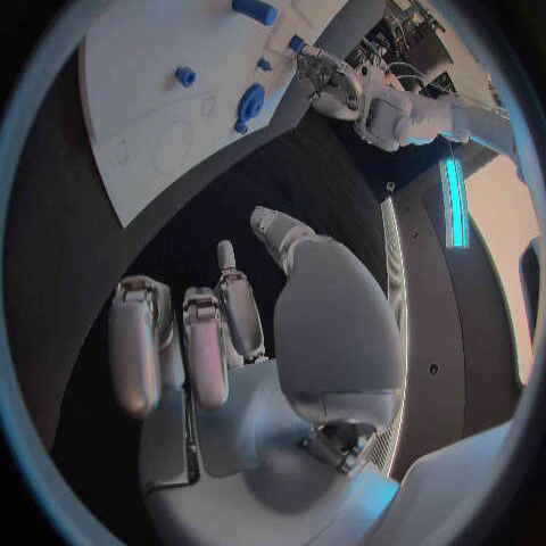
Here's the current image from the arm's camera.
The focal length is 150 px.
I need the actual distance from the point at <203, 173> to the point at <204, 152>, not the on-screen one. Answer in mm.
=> approximately 64 mm
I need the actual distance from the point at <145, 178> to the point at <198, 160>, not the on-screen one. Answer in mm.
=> approximately 102 mm
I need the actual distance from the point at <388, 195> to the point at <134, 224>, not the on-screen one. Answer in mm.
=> approximately 3569 mm
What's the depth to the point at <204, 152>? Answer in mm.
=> approximately 207 mm
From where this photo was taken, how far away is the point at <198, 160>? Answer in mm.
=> approximately 208 mm
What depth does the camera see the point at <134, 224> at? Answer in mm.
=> approximately 163 mm
